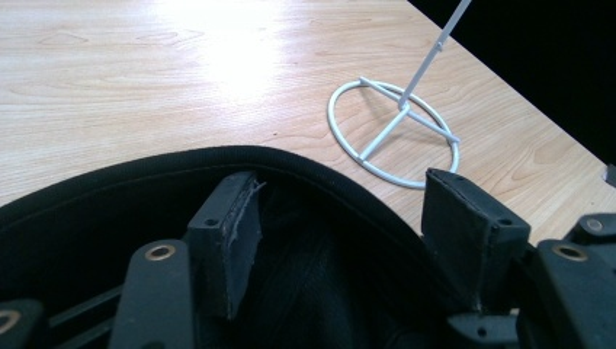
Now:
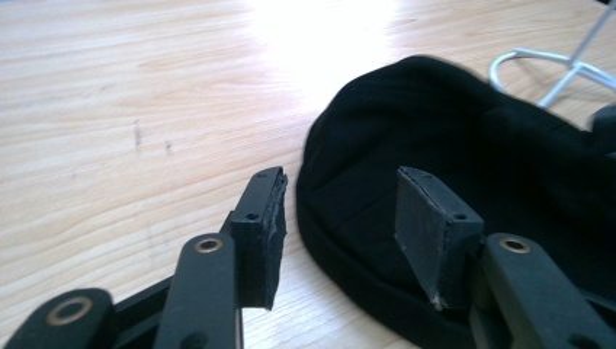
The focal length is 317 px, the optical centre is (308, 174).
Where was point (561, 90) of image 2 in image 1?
[394, 129]
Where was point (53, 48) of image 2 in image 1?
out of view
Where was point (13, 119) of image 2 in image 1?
out of view
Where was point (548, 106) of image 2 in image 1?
[380, 146]
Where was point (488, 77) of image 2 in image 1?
[328, 109]
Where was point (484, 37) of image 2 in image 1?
[335, 58]
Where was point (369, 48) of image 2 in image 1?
[196, 61]
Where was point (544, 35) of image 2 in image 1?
[393, 63]
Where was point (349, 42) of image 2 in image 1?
[172, 50]
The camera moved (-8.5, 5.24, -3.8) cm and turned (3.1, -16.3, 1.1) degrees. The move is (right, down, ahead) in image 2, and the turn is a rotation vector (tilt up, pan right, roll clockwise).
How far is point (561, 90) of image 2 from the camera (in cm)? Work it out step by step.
Match in image 1: (394, 129)
Lens distortion: small
Corrected for the turn = (394, 129) rotated by (-3.1, 16.3, -1.1) degrees = (500, 139)
Parallax in x = 500 − 561 = -61 px
Pixels from centre = 500 − 308 = 192 px
Depth = (focal length × move right − pixels from centre × move ahead) / parallax = (317 × (-8.5) − 192 × (-3.8)) / (-61) = (-2694.5 − (-729.6)) / (-61) = -1964.9 / (-61) = 32.2 cm
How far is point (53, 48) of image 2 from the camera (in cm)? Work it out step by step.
Match in image 1: out of view, so can't triangulate
Depth ≈ 30.7 cm
